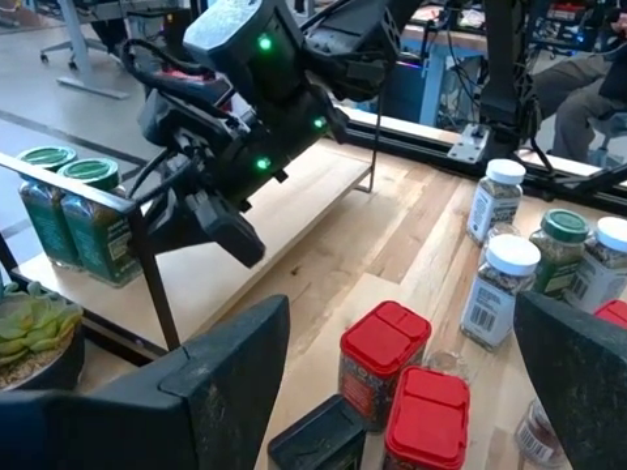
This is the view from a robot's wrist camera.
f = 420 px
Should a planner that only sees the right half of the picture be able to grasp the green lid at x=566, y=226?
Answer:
Yes.
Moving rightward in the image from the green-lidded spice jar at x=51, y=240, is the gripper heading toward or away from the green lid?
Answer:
Toward.
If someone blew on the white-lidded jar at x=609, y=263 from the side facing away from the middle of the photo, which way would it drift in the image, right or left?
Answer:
Left.
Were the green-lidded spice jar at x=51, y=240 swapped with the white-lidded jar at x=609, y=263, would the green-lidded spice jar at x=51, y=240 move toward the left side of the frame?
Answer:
No.
